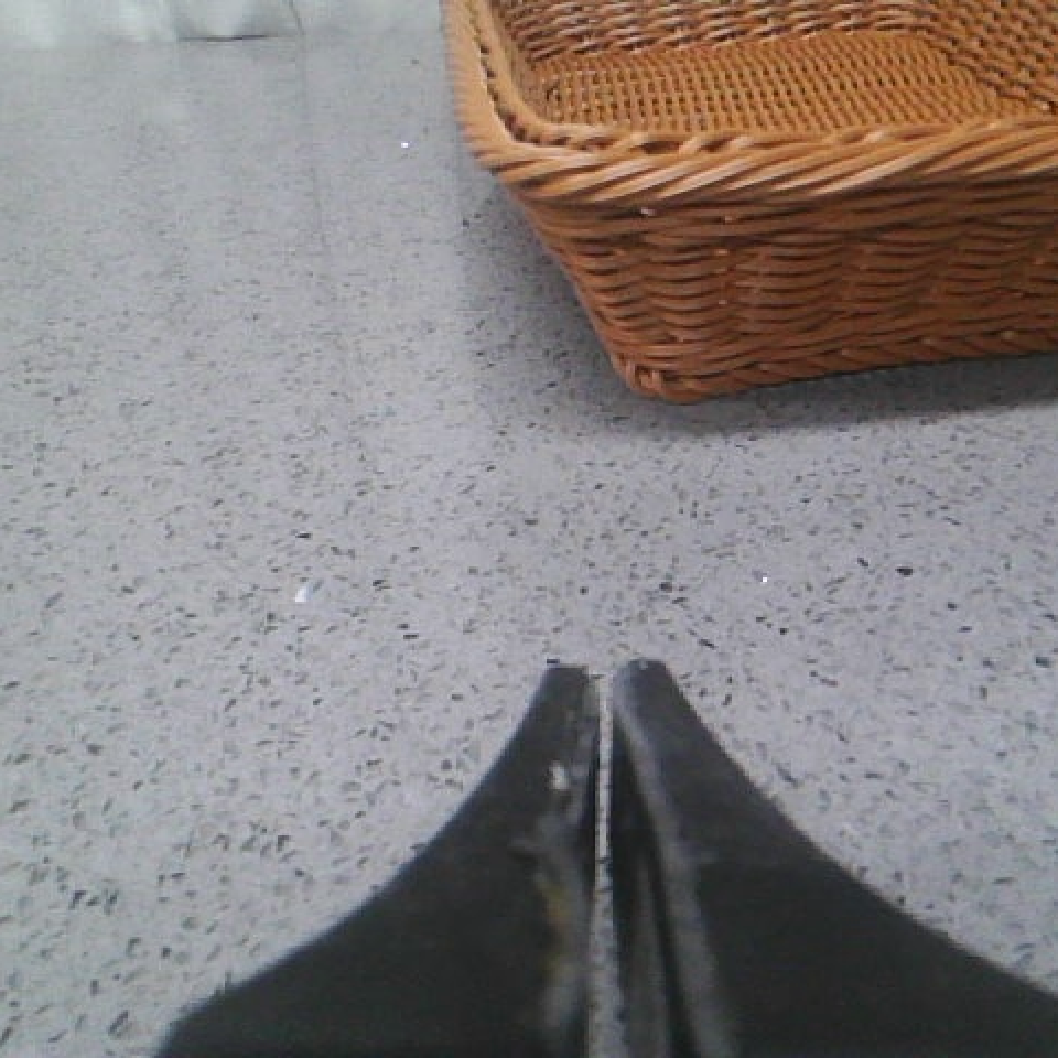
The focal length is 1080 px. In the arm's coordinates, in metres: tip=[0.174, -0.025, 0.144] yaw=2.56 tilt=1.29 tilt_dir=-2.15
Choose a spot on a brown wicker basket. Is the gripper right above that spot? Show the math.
Brown wicker basket: at (882, 245)
Spot straight below the gripper: (591, 995)
Offset right in the picture ≈ 0.059 m
Offset up in the picture ≈ 0.131 m
Picture right, in the arm's axes = (cos(yaw), sin(yaw)) = (cos(2.56), sin(2.56)) = (-0.836, 0.549)
Picture up, in the arm's axes = (-sin(yaw), cos(yaw)) = (-0.549, -0.836)
Move = offset right × picture right + offset up × picture up = 0.059 × (-0.836, 0.549) + 0.131 × (-0.549, -0.836) = (-0.121, -0.077) m
Goal = tip + move = (0.174, -0.025) + (-0.121, -0.077) = (0.053, -0.102) m
Length of the move = √((-0.121)² + (-0.077)²) = 0.143 m
Lined up (within 0.02 m)? 0.143 ≥ 0.02, so no
